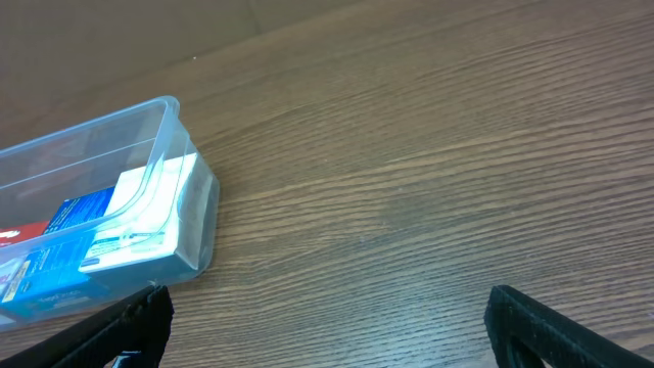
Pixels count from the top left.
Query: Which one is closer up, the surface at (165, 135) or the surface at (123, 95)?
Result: the surface at (165, 135)
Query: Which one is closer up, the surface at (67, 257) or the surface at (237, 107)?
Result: the surface at (67, 257)
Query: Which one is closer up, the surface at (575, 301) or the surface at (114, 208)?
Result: the surface at (575, 301)
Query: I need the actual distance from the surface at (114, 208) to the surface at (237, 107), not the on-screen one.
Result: about 20.2 centimeters
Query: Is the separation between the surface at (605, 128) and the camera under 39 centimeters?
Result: yes
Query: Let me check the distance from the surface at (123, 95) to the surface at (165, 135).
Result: about 41.0 centimeters
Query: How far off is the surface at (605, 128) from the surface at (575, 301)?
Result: about 15.3 centimeters
